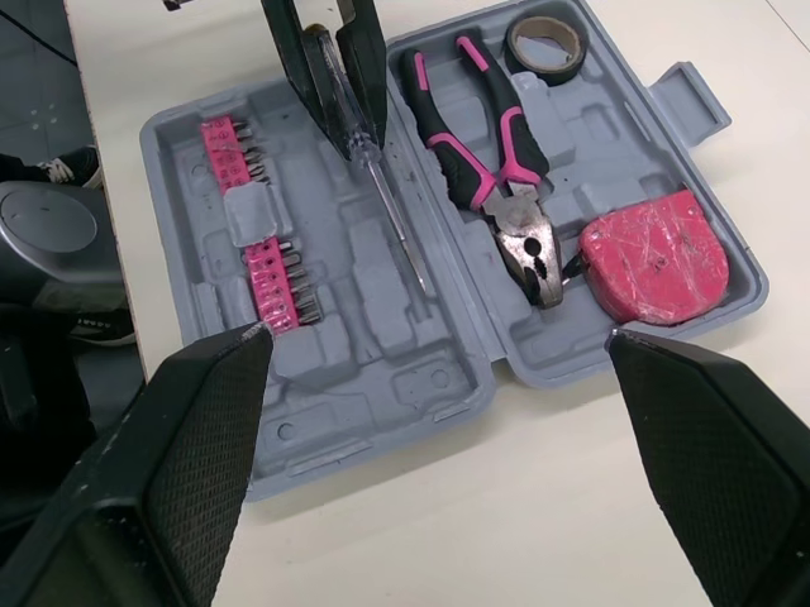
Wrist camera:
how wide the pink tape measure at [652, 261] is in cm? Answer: Just about 5.8 centimeters.
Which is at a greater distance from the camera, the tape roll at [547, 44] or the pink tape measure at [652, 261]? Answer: The tape roll.
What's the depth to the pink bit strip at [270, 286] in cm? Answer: Estimated at 21.8 centimeters.
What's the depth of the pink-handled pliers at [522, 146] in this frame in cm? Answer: I'd estimate 23.0 centimeters.
